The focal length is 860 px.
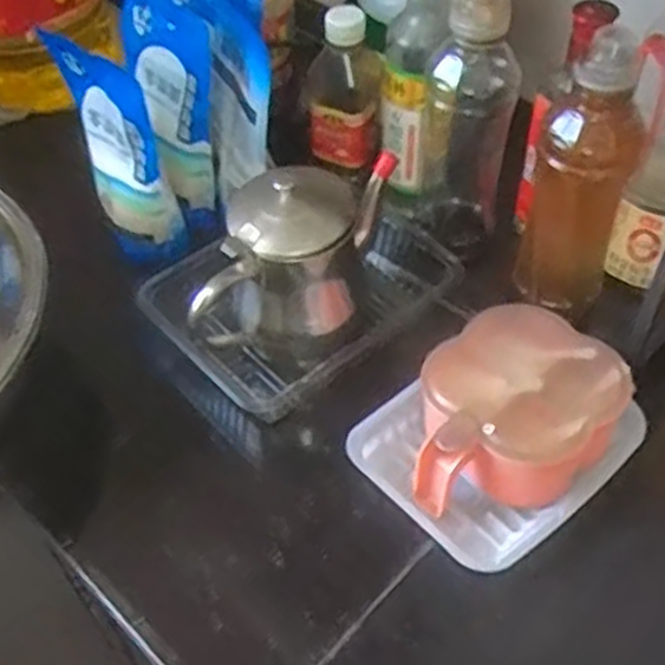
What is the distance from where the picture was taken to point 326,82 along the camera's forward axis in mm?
744

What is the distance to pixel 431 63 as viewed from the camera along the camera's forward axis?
64.4cm

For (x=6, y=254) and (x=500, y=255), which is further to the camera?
(x=500, y=255)

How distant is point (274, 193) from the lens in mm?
612

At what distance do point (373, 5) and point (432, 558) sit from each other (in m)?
0.468

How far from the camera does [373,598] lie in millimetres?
546

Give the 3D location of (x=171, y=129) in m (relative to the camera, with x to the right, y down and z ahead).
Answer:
(-0.135, -0.171, 0.730)

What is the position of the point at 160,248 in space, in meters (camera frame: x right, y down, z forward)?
(-0.155, -0.075, 0.773)

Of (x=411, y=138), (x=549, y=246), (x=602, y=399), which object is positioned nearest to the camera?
(x=602, y=399)

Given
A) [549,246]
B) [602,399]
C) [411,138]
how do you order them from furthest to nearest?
[411,138] > [549,246] > [602,399]

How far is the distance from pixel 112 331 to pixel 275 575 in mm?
488

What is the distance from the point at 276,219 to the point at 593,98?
0.223 meters

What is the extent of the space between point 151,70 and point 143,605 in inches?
17.31

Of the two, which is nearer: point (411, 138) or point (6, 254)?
point (6, 254)

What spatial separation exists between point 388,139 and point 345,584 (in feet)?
1.221

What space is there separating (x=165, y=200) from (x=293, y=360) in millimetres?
169

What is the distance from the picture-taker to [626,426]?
0.590 m

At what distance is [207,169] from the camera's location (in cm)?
75.5

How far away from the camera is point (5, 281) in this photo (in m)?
0.634

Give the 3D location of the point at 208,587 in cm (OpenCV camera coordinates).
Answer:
(-8.1, 16.6, 55.2)

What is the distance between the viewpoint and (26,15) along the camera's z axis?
83.1cm

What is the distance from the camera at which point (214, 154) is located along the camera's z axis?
75.1cm

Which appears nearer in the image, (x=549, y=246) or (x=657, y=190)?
(x=549, y=246)
